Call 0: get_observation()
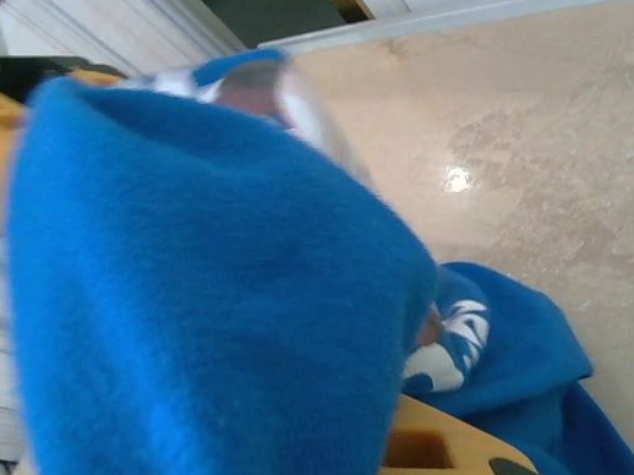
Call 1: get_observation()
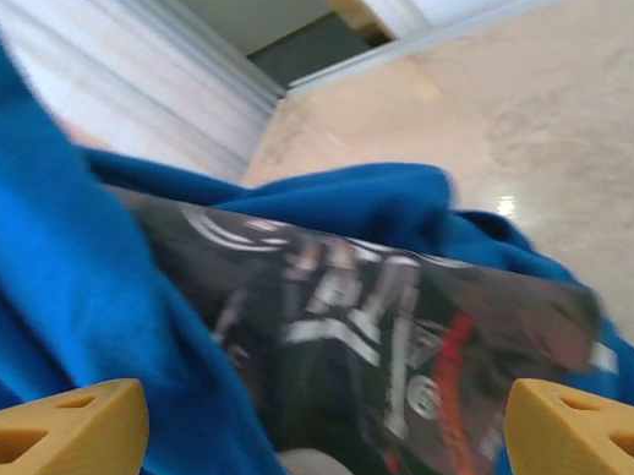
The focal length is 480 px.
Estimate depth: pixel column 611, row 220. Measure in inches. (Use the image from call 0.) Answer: 13 inches
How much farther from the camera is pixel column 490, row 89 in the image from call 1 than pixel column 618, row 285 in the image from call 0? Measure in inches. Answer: 6 inches
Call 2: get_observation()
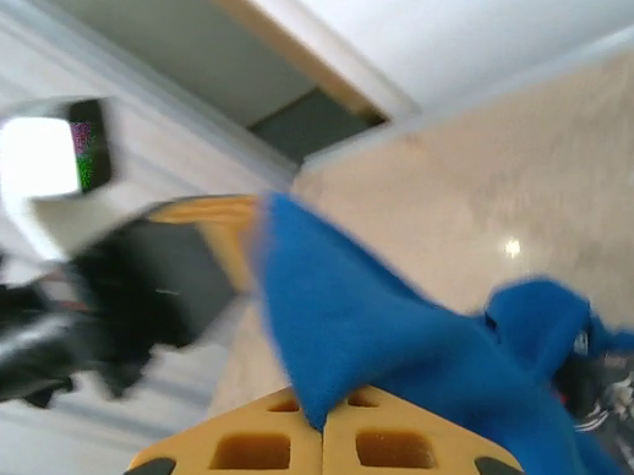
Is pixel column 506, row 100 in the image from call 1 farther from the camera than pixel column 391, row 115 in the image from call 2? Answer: No
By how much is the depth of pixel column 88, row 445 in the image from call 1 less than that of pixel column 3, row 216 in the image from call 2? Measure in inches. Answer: 26 inches
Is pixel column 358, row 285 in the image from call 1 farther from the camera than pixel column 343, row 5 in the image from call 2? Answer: No
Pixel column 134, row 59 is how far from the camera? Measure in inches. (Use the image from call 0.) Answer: 29 inches
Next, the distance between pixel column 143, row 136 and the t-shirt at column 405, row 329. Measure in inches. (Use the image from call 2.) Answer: 34 inches
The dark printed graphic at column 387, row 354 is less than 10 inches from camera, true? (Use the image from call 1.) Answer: Yes
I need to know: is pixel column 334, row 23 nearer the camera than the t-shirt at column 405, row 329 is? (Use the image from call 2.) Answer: No
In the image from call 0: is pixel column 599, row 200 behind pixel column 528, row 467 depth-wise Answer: Yes
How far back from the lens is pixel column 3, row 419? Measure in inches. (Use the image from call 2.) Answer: 27 inches
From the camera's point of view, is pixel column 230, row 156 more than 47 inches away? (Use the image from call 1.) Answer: No
